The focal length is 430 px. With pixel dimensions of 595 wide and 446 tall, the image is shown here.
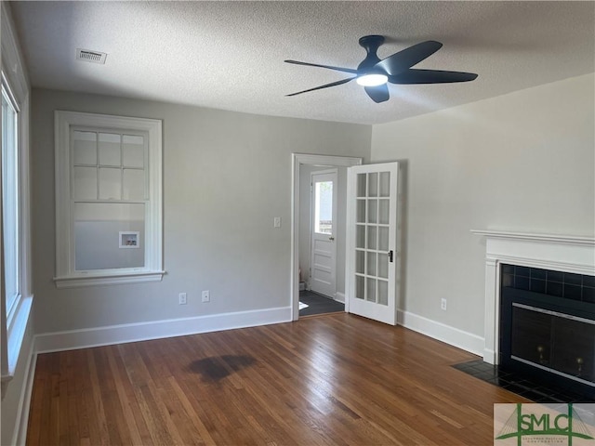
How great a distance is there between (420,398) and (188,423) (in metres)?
1.68

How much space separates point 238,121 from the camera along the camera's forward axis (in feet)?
15.8

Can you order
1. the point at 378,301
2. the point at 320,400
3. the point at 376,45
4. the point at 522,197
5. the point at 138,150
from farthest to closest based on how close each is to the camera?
1. the point at 378,301
2. the point at 138,150
3. the point at 522,197
4. the point at 320,400
5. the point at 376,45

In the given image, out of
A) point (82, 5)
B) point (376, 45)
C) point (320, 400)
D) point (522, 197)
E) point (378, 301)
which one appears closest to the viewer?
point (82, 5)

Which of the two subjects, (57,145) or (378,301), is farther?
(378,301)

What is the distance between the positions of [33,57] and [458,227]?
13.0ft

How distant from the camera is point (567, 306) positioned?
3.36 metres

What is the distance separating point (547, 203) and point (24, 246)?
4303 mm

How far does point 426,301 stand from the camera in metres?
4.81

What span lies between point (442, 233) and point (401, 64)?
255 cm

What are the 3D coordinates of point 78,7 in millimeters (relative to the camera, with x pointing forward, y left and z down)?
(2270, 1156, -1137)

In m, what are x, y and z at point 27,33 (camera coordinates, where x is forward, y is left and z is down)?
(2.62, 1.64, -1.15)

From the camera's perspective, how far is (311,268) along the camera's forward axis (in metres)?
7.14

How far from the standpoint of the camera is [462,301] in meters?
4.36

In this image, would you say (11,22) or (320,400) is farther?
(320,400)

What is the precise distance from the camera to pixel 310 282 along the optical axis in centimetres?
715

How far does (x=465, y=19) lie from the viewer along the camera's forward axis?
2357 millimetres

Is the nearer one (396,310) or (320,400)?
(320,400)

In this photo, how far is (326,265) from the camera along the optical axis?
6762 mm

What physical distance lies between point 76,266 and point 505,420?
392 cm

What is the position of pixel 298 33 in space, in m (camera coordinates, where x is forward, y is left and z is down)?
(2.59, -0.01, -1.14)

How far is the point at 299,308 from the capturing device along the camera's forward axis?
19.5 ft

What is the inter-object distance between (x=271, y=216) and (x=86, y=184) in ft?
6.52
